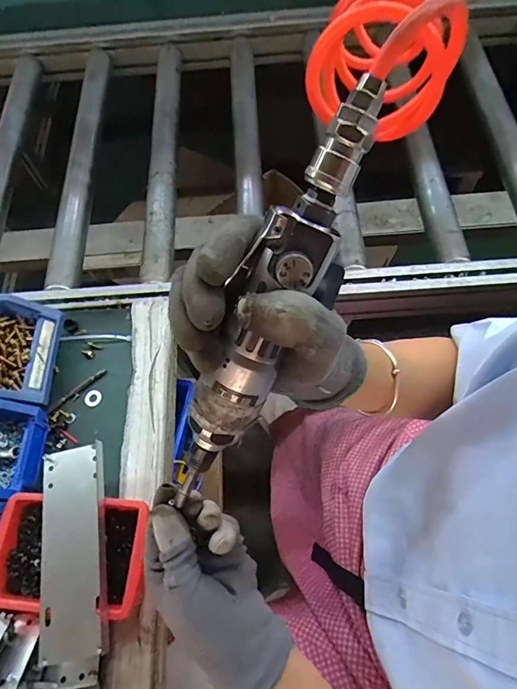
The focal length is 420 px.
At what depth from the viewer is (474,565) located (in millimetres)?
254

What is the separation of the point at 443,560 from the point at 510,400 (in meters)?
0.117

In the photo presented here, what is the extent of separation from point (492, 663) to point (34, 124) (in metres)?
2.086

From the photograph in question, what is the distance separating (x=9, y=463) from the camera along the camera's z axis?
47.5cm

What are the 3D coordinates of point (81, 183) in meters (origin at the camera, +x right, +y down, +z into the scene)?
(-0.311, -0.283, 0.744)

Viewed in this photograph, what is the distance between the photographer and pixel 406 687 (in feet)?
0.959

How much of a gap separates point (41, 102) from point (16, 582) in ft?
6.181

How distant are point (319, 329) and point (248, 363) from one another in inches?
1.84

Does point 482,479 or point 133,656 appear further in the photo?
point 133,656

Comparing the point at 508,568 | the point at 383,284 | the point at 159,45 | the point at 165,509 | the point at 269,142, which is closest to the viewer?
the point at 508,568

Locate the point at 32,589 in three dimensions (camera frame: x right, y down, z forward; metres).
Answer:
(-0.213, 0.231, 0.400)

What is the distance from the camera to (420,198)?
2.377ft

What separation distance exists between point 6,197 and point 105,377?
18.19 inches

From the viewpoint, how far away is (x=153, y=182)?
726 mm

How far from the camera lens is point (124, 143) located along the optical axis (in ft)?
4.520

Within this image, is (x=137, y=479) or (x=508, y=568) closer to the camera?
(x=508, y=568)

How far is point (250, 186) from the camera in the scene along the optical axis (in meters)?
0.709

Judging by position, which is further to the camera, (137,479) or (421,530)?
(137,479)

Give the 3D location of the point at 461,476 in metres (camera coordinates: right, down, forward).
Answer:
(0.136, 0.088, 0.283)

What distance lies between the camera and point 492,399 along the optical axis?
0.270 metres

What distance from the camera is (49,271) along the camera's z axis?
68.7cm

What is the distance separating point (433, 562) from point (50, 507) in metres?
0.350

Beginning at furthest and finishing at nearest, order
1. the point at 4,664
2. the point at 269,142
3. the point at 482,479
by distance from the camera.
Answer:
the point at 269,142, the point at 4,664, the point at 482,479
